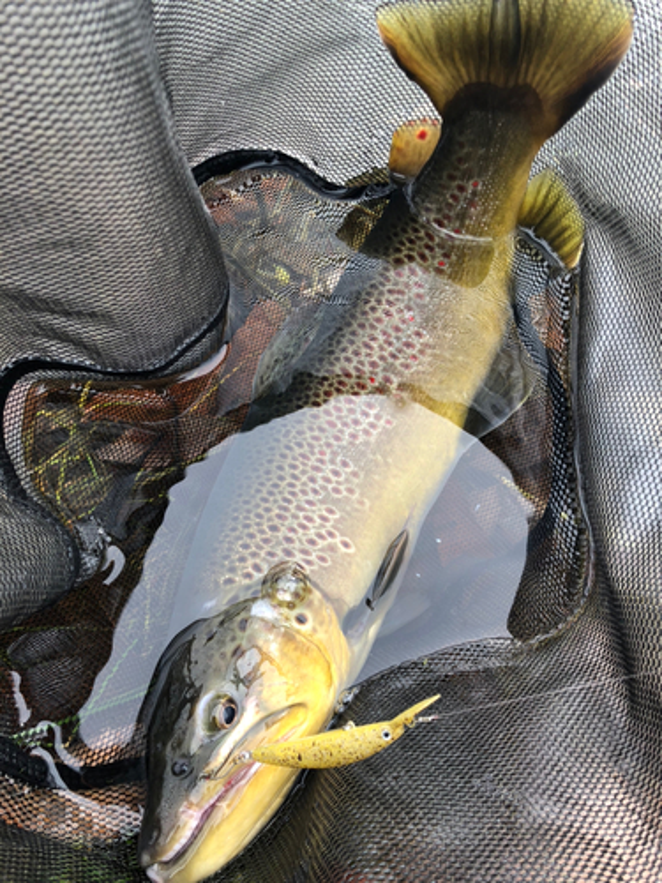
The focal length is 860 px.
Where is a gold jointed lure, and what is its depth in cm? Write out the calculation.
Position in the image: (341, 742)
Edges: (251, 758), (433, 717)
Apparent span = sqrt((433 - 251)^2 + (758 - 717)^2) = 187 px
Actual span ≈ 7.0 cm
Distance = focal length * actual span / apparent span = 860 * 7.0 / 187 = 32.2 cm
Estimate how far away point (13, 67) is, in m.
0.305
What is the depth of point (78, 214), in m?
0.352
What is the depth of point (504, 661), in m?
0.438
